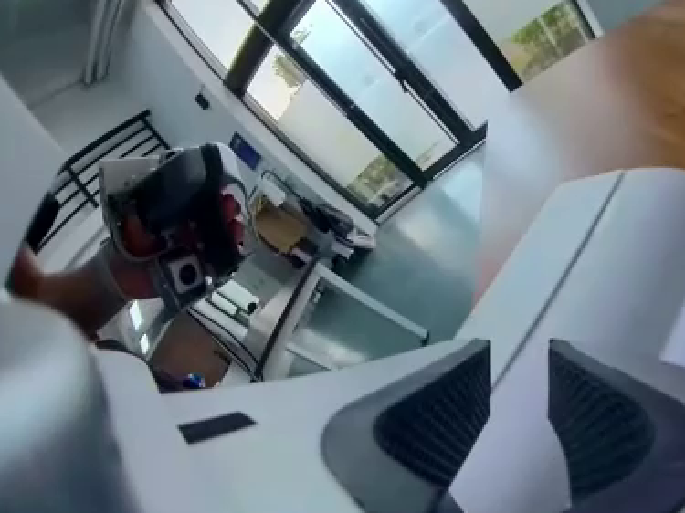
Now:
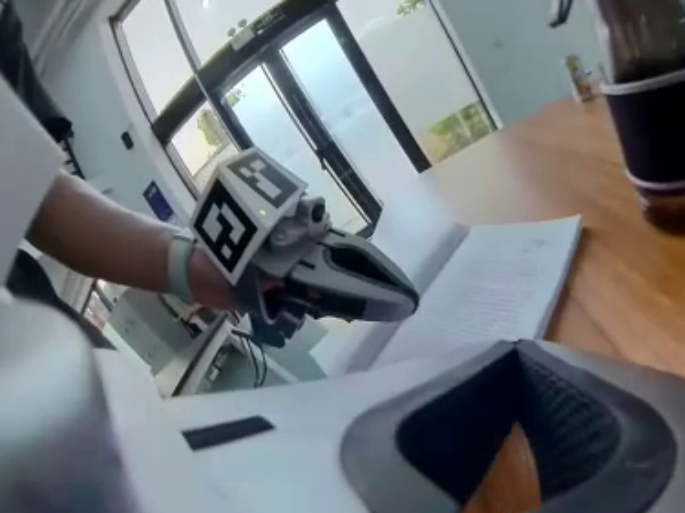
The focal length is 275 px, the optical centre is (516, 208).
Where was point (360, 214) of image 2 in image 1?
[447, 135]
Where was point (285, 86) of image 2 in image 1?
[352, 12]
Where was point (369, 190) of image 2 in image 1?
[454, 109]
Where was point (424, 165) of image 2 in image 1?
[515, 81]
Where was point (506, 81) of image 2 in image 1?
out of view
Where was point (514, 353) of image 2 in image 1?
on the gripper
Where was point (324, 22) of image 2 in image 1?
out of view
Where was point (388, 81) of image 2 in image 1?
out of view
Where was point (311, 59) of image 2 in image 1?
out of view
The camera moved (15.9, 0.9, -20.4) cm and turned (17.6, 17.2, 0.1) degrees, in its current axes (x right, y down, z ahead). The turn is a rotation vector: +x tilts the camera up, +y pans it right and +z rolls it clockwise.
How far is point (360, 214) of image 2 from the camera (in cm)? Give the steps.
Match in image 1: (447, 135)
Lens distortion: too large to triangulate
Depth by eye ≈ 305.2 cm
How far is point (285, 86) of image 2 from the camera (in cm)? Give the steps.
Match in image 1: (352, 12)
Lens distortion: too large to triangulate
Depth by eye ≈ 232.4 cm
